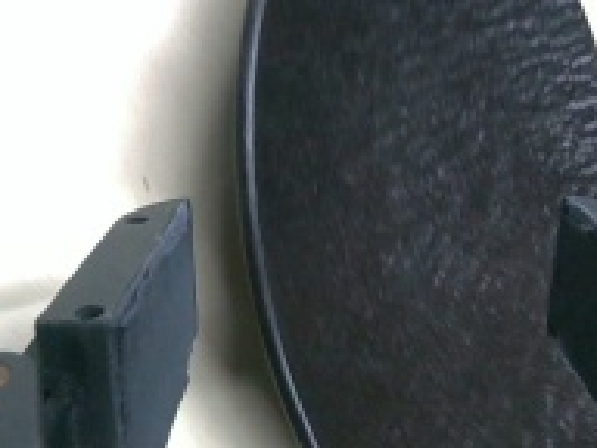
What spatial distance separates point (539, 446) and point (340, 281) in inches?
3.96

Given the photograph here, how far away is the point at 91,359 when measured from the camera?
6.7cm

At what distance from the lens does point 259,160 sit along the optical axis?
12.7 cm

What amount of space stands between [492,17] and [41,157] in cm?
15.5

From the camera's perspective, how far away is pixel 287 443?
157mm

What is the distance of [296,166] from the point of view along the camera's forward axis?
0.457 feet

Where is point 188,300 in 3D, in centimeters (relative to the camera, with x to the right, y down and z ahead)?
(-1.5, 1.1, 9.5)

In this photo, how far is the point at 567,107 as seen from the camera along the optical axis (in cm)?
24.8

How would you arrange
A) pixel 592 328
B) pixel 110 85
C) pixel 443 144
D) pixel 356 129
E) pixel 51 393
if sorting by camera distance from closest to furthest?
pixel 51 393, pixel 592 328, pixel 110 85, pixel 356 129, pixel 443 144

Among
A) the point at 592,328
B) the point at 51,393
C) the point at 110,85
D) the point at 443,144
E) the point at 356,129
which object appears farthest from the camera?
the point at 443,144

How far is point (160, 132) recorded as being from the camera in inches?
5.42

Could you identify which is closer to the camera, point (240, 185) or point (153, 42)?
point (240, 185)

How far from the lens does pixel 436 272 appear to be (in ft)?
0.60

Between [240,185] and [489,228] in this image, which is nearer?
[240,185]

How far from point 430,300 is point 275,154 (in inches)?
2.68

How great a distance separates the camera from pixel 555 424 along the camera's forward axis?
0.21 metres

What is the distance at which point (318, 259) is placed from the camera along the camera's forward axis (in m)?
0.14

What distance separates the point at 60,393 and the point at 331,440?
7.9cm

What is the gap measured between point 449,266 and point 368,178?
0.138 feet

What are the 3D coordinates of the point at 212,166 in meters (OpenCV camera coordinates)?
(-0.018, -0.013, 0.147)

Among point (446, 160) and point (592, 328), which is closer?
point (592, 328)

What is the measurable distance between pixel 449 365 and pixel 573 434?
7.1 centimetres

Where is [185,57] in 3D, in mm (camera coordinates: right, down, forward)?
(-24, -36, 144)
